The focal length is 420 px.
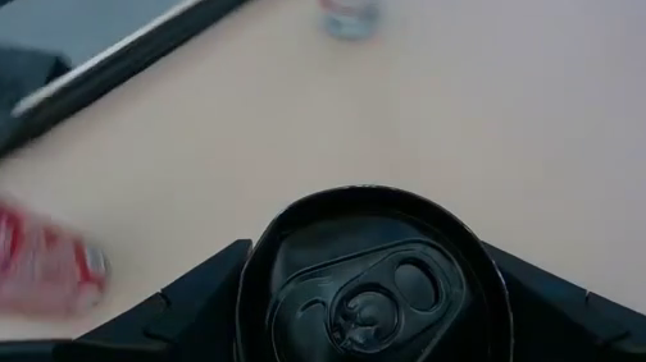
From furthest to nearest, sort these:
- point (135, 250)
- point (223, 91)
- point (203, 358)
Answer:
point (223, 91)
point (135, 250)
point (203, 358)

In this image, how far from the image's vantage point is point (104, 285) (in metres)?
0.316

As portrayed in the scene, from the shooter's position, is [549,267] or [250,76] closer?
[549,267]

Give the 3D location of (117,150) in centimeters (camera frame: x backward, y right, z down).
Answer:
(-37.0, -18.4, -2.7)

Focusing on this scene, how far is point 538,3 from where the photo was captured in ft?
1.475

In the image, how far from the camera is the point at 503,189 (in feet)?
1.230

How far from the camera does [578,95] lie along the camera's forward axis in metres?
0.405

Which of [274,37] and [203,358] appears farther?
[274,37]

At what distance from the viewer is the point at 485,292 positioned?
88mm

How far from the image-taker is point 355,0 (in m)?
0.371

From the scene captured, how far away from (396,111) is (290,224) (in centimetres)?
33.6

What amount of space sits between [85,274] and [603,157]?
44.3cm

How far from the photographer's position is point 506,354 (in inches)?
3.26

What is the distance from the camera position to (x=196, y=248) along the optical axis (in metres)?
0.336

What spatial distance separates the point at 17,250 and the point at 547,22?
502 millimetres

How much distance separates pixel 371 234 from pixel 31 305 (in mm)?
243

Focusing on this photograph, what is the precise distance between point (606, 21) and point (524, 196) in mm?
231

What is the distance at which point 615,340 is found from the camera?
58mm

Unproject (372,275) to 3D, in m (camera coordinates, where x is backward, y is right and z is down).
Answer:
(-0.085, 0.010, 0.020)

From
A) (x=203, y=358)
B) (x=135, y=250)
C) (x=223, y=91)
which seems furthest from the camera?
(x=223, y=91)

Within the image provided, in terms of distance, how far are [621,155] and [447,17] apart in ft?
0.711

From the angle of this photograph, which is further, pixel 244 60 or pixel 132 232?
pixel 244 60

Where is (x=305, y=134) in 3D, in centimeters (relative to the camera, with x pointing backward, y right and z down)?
(-39.3, -1.6, -4.3)
